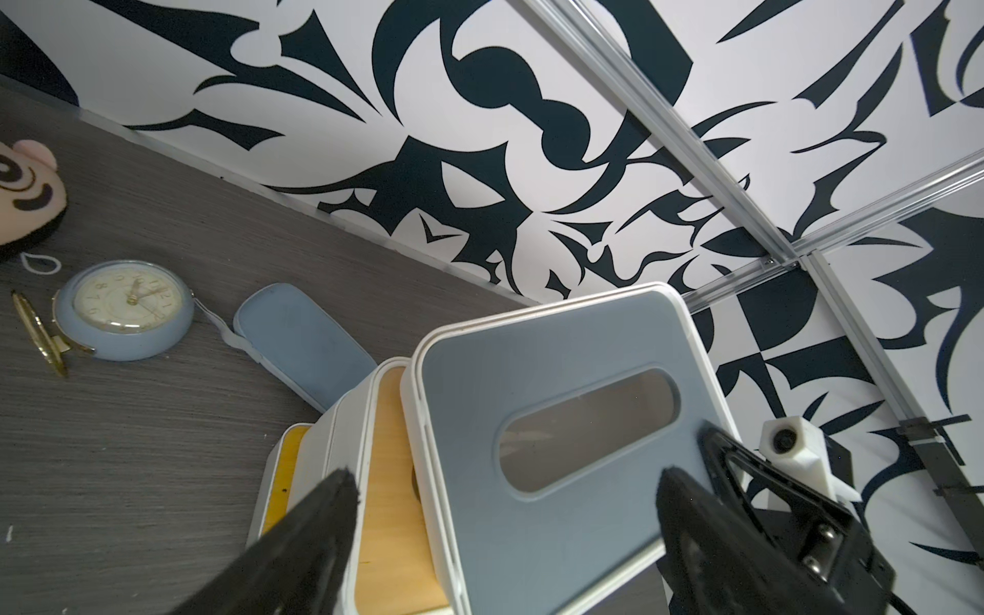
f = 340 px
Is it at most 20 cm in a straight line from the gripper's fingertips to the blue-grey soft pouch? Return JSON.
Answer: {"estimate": false}
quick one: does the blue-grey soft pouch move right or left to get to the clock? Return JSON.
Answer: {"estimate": "left"}
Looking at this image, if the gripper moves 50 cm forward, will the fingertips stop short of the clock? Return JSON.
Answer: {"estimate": false}
